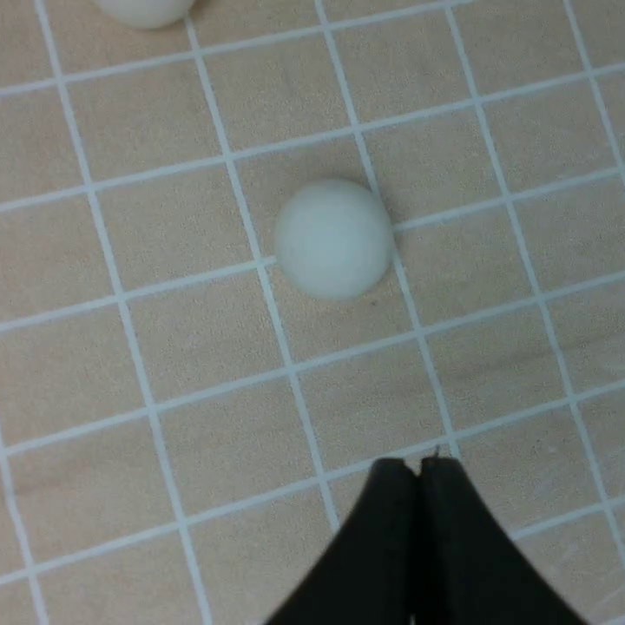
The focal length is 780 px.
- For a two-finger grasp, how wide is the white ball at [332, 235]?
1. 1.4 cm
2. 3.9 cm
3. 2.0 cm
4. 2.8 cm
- 2. 3.9 cm
